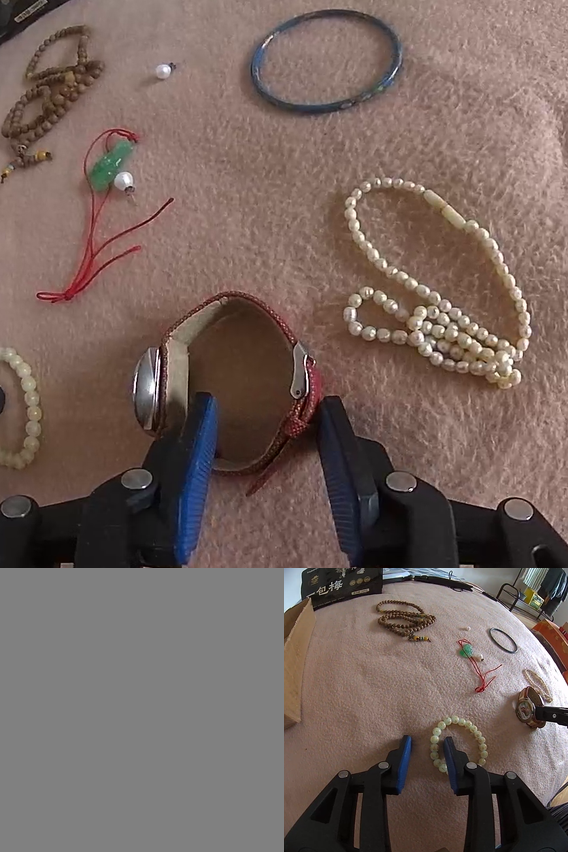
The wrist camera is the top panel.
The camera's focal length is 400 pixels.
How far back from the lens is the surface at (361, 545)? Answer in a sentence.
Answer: The scene depth at the surface at (361, 545) is 6.2 cm.
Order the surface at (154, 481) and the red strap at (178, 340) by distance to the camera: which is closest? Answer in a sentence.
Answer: Of the surface at (154, 481) and the red strap at (178, 340), the camera is closer to the surface at (154, 481).
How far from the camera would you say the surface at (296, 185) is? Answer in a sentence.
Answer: The surface at (296, 185) sits 14.9 cm from the camera.
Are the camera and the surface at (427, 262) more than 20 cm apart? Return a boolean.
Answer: False
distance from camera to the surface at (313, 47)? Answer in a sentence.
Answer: The camera sees the surface at (313, 47) at a depth of 16.7 cm.
